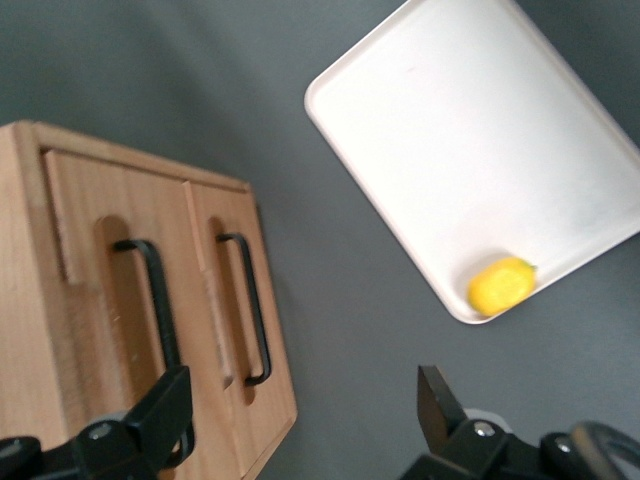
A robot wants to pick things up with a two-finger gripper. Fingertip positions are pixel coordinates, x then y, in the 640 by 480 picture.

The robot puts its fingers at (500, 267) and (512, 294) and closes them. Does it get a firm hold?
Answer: No

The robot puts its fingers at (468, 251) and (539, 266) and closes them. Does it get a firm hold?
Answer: No

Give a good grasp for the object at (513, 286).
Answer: [[480, 259], [516, 307]]

